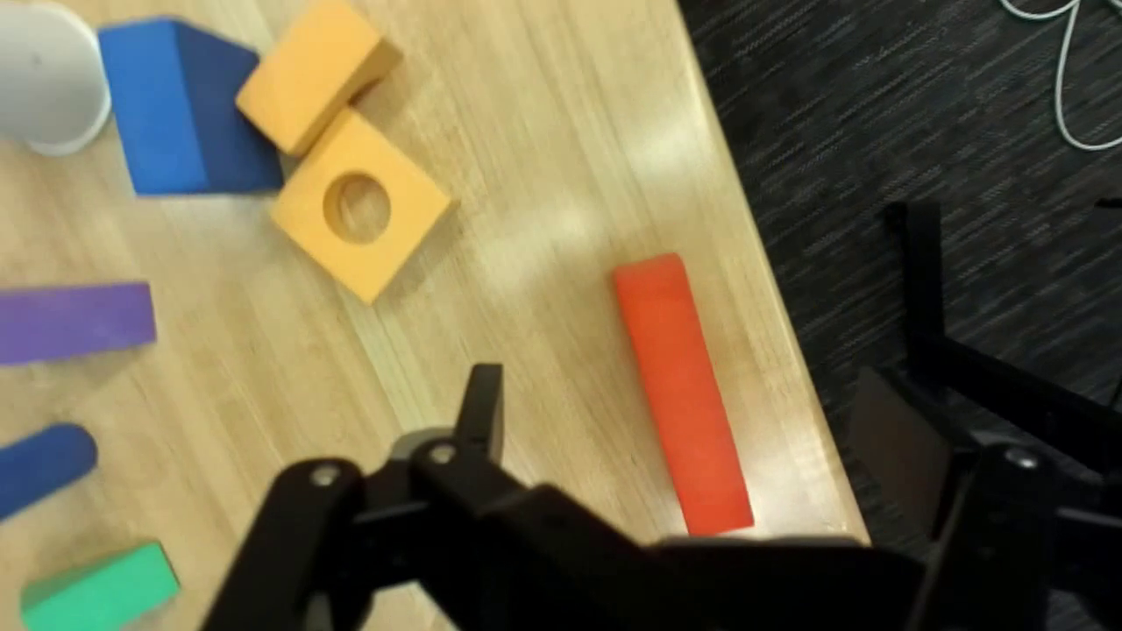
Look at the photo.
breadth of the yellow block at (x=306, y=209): 7.7 cm
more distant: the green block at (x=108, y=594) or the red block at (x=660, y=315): the green block
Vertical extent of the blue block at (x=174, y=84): 8.2 cm
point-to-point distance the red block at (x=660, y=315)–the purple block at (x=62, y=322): 33.0 cm
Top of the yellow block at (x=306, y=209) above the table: 2.8 cm
